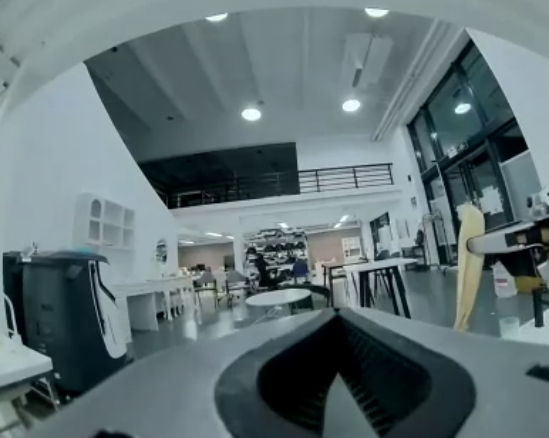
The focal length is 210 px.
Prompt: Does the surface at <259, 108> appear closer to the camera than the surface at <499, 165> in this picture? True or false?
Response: False

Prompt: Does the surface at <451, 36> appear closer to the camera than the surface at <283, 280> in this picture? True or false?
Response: True

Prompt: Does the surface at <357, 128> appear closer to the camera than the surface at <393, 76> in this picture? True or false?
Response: False

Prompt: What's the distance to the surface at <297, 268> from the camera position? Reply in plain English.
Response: I'd estimate 21.0 ft.

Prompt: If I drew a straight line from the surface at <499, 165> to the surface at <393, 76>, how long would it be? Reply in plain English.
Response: 13.1 ft or so.

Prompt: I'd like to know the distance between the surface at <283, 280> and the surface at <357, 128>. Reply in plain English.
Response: Roughly 19.2 ft in a straight line.

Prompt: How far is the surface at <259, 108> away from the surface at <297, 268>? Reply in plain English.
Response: Straight line: 18.1 ft.

